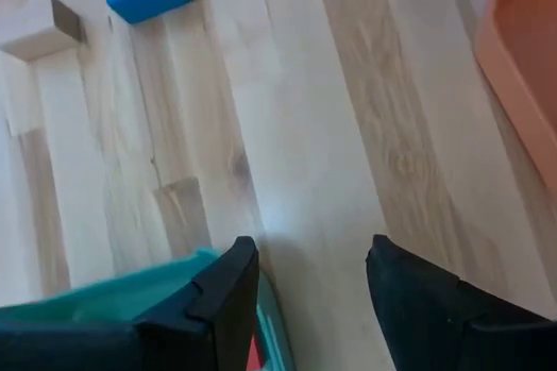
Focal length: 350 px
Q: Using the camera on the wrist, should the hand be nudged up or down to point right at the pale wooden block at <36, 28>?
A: The gripper, to aim squarely at the pale wooden block at <36, 28>, must move in the image up.
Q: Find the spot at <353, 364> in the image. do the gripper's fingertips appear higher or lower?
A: In the image, the gripper's fingertips appear higher than the spot at <353, 364>.
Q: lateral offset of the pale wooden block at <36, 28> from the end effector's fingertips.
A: Compared with the fingertips, the pale wooden block at <36, 28> sits off to the side by 21.1 cm left.
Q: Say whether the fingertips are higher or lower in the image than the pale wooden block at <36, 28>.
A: In the image, the fingertips appear lower than the pale wooden block at <36, 28>.
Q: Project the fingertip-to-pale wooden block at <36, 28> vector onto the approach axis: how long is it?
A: The fingertips would draw even with the pale wooden block at <36, 28> after a forward move of 21.3 cm.
